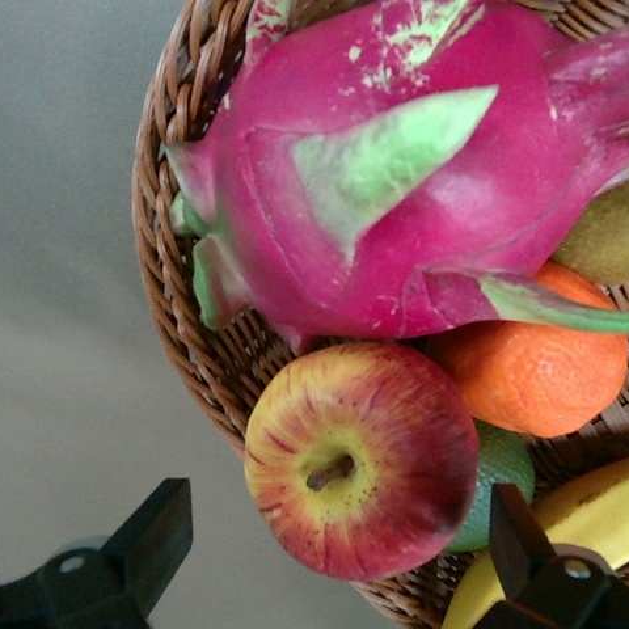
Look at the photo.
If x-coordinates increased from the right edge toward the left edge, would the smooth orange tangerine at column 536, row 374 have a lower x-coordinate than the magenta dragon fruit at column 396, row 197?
yes
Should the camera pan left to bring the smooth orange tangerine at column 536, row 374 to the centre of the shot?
no
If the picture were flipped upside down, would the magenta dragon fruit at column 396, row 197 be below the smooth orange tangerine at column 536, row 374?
yes
